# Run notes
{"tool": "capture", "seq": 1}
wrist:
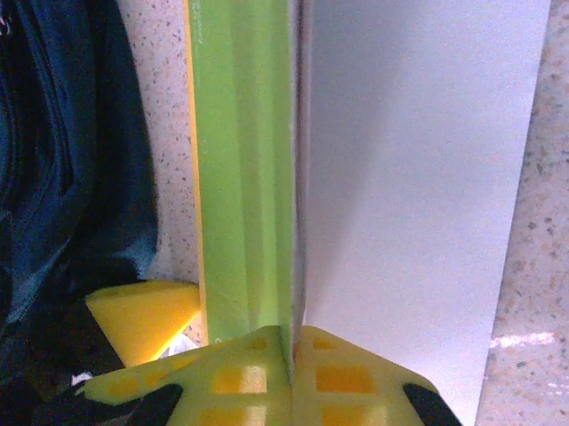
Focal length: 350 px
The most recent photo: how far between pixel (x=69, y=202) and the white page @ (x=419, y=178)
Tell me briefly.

Straight-line distance, pixel (x=69, y=202) to the white page @ (x=419, y=178): 19.5 cm.

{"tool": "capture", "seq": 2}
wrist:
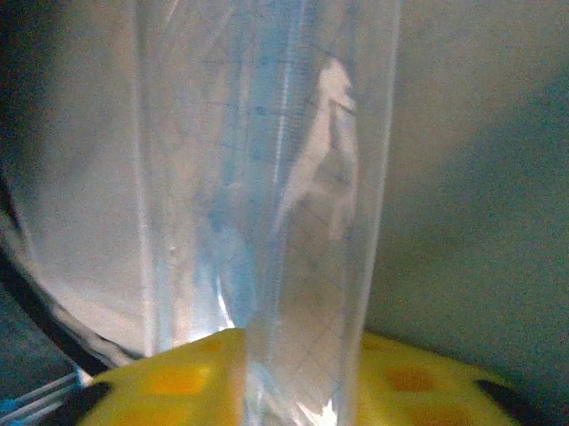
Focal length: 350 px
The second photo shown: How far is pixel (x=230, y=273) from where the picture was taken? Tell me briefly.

From the lens, pixel (x=230, y=273) is about 9.9 cm away.

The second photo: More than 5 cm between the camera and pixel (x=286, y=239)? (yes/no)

yes

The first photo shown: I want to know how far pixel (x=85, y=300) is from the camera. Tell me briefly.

Pixel (x=85, y=300) sits 18.5 cm from the camera.

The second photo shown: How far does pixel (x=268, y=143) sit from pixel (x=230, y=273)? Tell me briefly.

The distance separating pixel (x=230, y=273) and pixel (x=268, y=143) is roughly 4.0 cm.

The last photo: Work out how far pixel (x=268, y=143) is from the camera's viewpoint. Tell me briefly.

Pixel (x=268, y=143) lies at roughly 8.0 cm from the camera.

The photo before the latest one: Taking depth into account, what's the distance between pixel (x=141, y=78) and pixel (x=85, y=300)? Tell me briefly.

The distance of pixel (x=141, y=78) from pixel (x=85, y=300) is about 12.9 cm.

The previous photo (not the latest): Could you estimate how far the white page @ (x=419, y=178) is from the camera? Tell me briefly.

The white page @ (x=419, y=178) sits 13.3 cm from the camera.

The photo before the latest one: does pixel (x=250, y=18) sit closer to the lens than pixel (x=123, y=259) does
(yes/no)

yes

